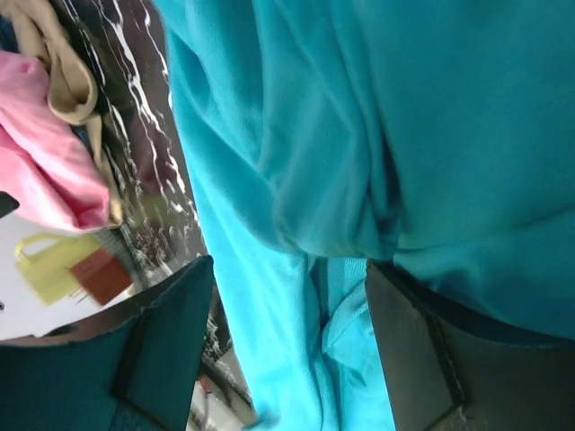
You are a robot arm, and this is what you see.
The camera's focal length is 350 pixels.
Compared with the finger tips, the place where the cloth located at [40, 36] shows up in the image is higher.
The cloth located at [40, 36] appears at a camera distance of 263 millimetres.
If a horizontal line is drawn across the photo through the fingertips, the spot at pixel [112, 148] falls above it.
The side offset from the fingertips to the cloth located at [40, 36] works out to 187 millimetres to the left.
